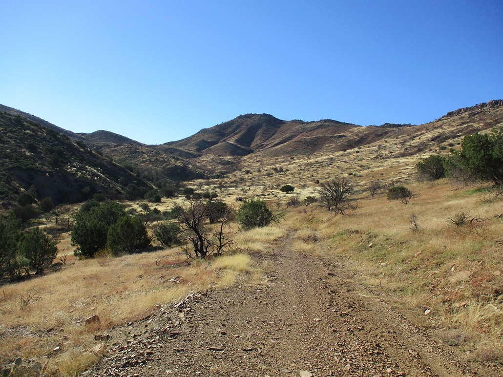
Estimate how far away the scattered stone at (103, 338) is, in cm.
560.5
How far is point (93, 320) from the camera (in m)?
6.449
